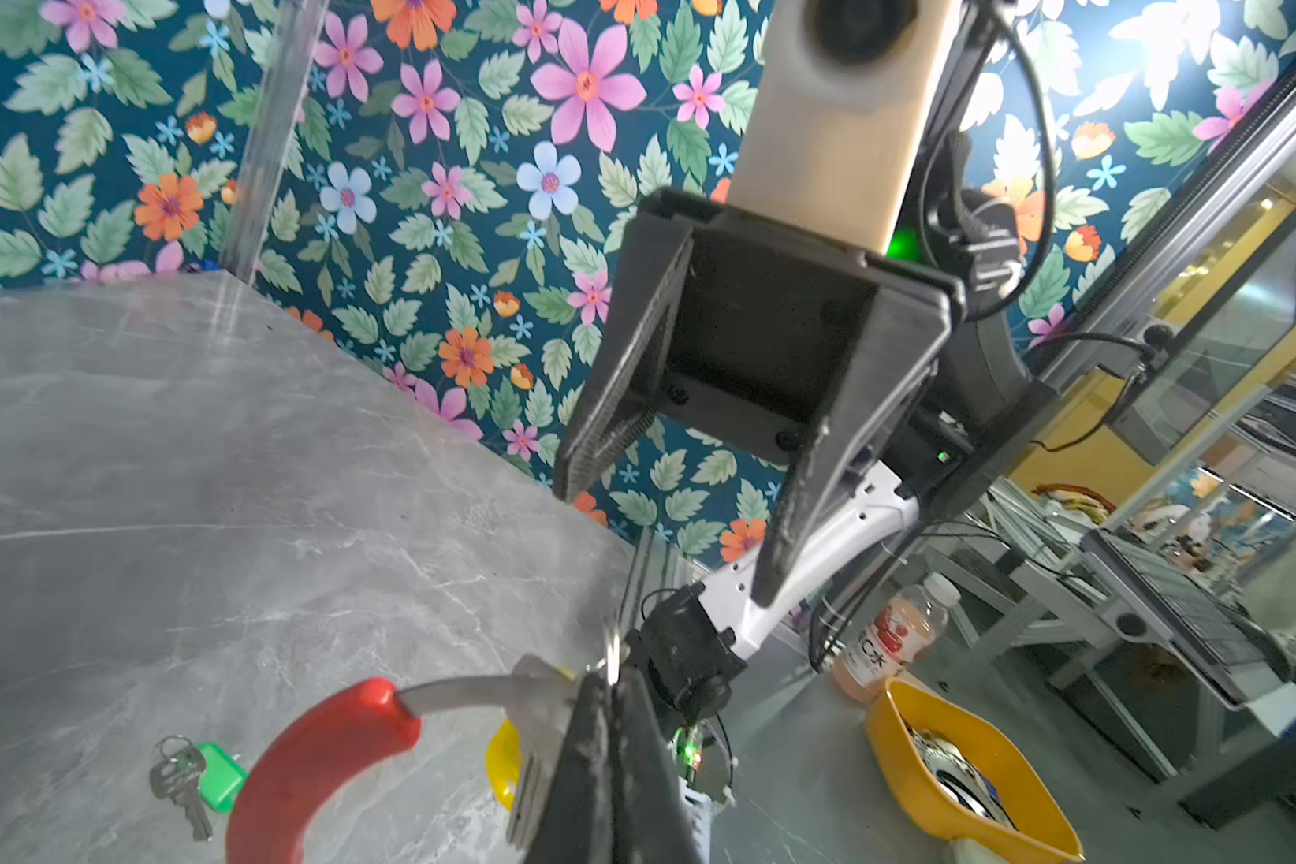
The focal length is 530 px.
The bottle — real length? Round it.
20 cm
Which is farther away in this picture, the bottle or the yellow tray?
the bottle
